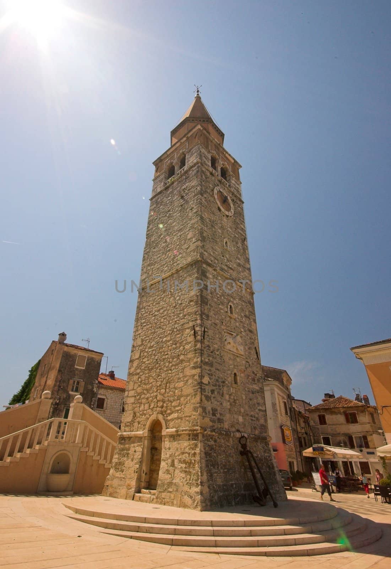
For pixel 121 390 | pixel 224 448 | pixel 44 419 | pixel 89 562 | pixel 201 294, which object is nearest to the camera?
pixel 89 562

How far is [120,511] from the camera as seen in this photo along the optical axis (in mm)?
6867

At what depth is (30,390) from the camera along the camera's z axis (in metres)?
25.7

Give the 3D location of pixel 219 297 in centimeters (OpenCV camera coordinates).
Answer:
(95, 52, 1175)

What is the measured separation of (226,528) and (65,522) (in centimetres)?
339

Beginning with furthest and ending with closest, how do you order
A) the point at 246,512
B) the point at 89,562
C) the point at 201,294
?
1. the point at 201,294
2. the point at 246,512
3. the point at 89,562

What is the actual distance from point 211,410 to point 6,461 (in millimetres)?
7001

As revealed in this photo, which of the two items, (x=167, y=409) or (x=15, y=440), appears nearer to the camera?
(x=167, y=409)

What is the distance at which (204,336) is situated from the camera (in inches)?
398

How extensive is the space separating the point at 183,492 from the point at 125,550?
135 inches

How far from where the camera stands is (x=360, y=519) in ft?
26.0

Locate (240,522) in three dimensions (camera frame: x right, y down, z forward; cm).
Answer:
(93, 496, 614)

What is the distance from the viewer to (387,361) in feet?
55.6

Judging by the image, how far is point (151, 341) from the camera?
11867mm

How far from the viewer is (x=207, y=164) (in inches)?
605

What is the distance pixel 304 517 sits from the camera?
671 centimetres

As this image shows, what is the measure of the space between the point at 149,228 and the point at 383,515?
1463cm

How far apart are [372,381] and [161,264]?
13986 millimetres

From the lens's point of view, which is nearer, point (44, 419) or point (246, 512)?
point (246, 512)

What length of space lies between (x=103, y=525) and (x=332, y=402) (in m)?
29.5

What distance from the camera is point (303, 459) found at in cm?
2777

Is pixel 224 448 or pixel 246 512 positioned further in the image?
pixel 224 448

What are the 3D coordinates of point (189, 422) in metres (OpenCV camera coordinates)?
(-0.19, 4.17, 8.90)
